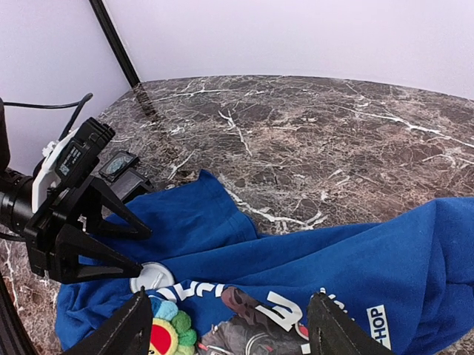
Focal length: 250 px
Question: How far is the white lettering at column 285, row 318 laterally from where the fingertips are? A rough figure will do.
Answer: 0.04 metres to the right

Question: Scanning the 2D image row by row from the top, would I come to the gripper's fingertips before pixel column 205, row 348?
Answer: Yes

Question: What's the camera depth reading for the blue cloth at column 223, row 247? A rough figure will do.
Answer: 0.24 metres

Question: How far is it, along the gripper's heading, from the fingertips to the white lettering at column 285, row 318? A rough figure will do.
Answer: 0.04 metres

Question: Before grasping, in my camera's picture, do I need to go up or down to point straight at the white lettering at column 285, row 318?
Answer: Down

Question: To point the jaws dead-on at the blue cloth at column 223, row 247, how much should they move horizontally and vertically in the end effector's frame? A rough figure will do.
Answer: 0.01 metres to the left, 0.08 metres down

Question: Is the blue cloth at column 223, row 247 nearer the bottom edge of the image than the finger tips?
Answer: No

